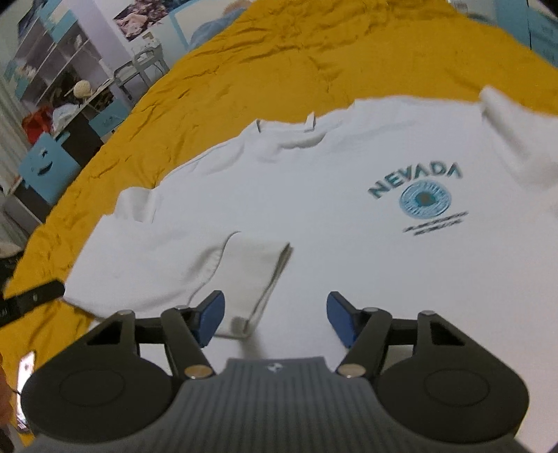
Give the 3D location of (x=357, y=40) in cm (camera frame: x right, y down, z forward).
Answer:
(22.7, -53.8, 54.4)

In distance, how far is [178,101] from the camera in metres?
0.74

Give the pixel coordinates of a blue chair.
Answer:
(45, 164)

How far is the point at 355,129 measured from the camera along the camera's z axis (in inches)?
11.53

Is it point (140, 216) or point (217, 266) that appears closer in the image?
point (217, 266)

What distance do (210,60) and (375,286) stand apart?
44.57 inches

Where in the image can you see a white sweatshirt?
[314, 195]

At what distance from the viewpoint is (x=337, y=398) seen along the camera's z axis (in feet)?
0.15

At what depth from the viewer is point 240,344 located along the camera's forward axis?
0.18m

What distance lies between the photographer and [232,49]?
0.93 m

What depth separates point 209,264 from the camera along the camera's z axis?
232 millimetres

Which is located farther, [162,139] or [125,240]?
[162,139]

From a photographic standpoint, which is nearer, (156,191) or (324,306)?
(324,306)

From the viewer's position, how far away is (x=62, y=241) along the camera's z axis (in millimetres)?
438

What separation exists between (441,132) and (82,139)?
2405 millimetres

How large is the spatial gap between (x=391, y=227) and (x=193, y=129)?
0.46m

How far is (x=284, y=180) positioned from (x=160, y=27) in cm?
203.8

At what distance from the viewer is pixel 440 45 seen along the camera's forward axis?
38.3 centimetres

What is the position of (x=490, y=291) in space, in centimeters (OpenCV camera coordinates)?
(14.2, 3.8, 12.6)

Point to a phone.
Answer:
(26, 364)
